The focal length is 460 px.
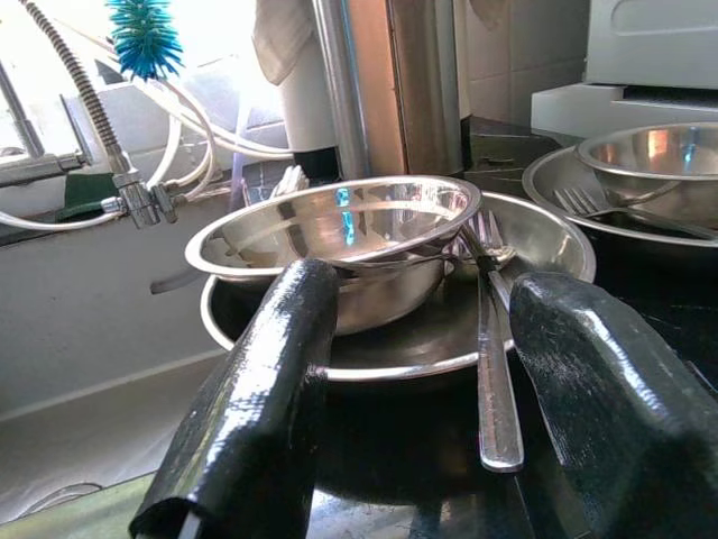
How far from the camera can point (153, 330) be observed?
1.944 feet

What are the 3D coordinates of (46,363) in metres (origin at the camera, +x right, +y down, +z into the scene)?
(-0.406, 0.126, 0.568)

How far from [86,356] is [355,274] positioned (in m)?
0.551

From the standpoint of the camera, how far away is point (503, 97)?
0.678 m

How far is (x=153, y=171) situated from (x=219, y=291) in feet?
1.335

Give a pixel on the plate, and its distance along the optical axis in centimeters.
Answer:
(551, 253), 21.8 centimeters

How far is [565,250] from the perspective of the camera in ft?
0.687

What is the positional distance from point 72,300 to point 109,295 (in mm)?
42

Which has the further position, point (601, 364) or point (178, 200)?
point (178, 200)

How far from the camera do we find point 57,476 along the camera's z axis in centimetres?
48.4

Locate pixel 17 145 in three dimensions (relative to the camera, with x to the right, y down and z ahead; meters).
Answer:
(-0.379, -0.131, 0.485)

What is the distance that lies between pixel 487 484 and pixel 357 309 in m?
0.083

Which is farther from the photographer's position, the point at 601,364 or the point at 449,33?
the point at 449,33

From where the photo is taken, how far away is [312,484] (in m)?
0.073

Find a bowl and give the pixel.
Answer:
(640, 168)

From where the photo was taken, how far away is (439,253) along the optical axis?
0.629ft

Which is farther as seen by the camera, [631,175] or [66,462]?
[66,462]

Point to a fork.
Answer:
(493, 372)

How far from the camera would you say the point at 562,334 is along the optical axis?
2.96 inches

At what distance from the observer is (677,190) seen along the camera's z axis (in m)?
0.238
